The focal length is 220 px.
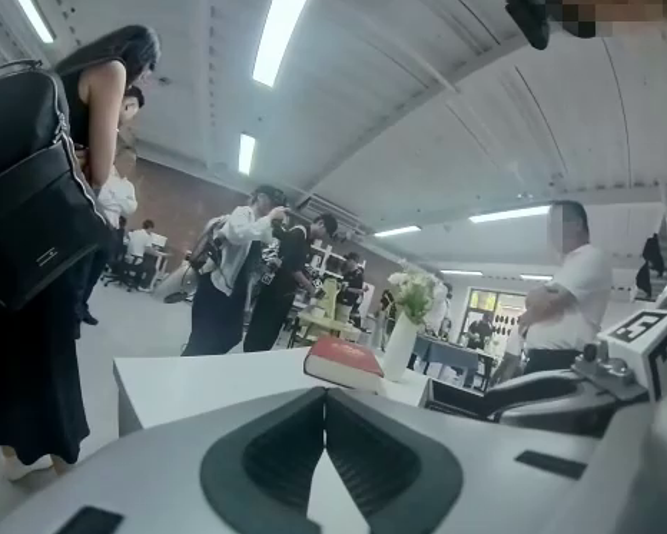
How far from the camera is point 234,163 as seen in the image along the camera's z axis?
12.702 feet

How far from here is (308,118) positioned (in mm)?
2380

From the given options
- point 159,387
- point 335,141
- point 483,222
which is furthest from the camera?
point 483,222

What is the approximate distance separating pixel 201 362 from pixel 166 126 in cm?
442.5

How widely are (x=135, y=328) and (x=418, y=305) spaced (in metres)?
2.534

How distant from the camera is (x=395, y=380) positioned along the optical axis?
555 mm

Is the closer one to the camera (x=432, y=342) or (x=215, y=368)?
(x=215, y=368)

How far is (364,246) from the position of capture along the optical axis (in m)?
4.907

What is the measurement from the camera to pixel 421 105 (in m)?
1.621

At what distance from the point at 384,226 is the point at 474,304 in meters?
3.097

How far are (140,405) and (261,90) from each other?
2.926m

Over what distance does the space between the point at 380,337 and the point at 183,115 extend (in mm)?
5942

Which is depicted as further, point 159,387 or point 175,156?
point 175,156

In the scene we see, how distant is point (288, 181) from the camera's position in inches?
162.92

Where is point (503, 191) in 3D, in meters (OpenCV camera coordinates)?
(2.276, -1.051, 2.461)

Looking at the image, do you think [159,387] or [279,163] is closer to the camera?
[159,387]

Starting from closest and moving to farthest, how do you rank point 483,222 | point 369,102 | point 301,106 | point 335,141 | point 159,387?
point 159,387 → point 369,102 → point 301,106 → point 335,141 → point 483,222

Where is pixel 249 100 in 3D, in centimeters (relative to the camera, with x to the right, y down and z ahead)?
(-98.4, -205.6, 220.2)

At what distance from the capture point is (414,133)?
2172 mm

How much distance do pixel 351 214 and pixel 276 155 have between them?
200.1cm

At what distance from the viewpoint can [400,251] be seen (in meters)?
5.335

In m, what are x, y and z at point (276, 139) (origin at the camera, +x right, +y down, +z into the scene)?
(-0.811, -1.904, 2.920)

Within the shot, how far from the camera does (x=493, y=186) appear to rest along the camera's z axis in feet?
8.146
